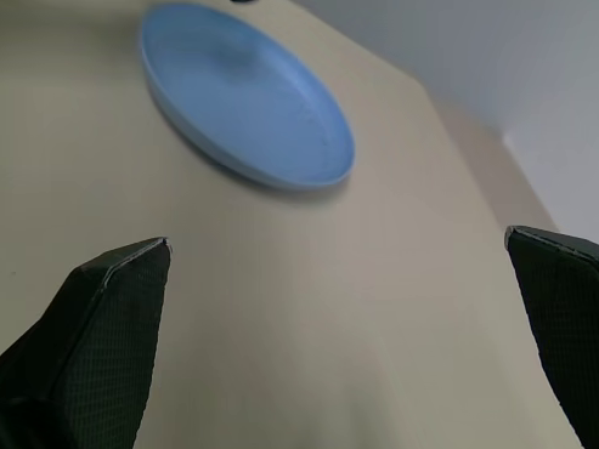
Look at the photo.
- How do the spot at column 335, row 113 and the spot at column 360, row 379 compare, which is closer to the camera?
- The closer one is the spot at column 360, row 379.
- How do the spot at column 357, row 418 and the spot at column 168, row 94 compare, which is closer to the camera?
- The closer one is the spot at column 357, row 418.
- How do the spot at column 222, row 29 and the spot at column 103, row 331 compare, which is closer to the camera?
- The closer one is the spot at column 103, row 331.
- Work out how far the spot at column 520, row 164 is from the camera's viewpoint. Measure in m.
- I'd estimate 0.785 meters.
